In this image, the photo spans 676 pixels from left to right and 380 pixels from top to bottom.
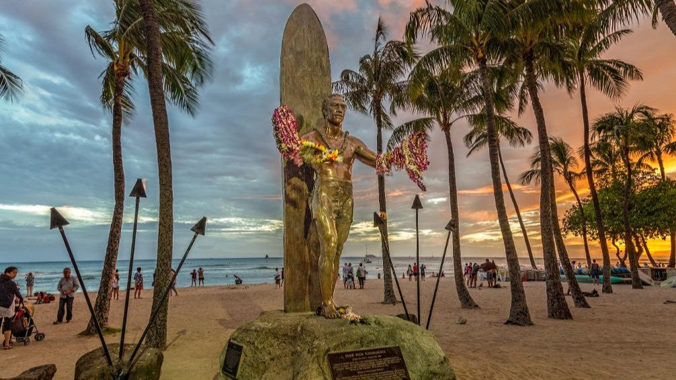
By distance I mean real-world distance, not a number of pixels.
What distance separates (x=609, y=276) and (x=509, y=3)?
15.1 meters

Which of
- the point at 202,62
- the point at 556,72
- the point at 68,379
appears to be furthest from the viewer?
the point at 556,72

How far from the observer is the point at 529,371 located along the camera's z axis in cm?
568

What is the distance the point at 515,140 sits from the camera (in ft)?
67.1

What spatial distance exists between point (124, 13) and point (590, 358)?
13165mm

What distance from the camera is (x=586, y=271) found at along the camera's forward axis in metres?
30.0

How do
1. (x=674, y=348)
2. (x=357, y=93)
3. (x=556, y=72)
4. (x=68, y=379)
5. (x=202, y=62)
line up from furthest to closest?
(x=357, y=93), (x=556, y=72), (x=202, y=62), (x=674, y=348), (x=68, y=379)

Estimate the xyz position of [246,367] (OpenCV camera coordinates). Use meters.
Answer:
(-0.90, 1.75, 3.56)

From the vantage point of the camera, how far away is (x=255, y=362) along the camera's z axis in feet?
11.7

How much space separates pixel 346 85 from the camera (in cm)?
1730

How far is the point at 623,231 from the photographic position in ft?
90.4

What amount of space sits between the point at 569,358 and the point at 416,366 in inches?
186

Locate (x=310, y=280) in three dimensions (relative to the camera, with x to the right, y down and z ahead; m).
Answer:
(-0.35, 1.17, 4.67)

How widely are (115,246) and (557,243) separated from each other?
15.2 meters

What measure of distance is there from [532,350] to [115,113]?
38.5 feet

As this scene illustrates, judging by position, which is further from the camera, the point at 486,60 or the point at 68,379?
the point at 486,60

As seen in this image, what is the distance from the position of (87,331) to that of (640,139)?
95.9 ft

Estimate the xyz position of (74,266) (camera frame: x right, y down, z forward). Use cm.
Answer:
(-247, 71, 339)

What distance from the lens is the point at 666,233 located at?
26281mm

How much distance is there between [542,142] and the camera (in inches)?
475

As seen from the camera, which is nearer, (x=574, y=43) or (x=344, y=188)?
(x=344, y=188)

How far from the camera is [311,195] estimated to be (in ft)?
14.2

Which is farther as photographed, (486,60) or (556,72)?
(556,72)
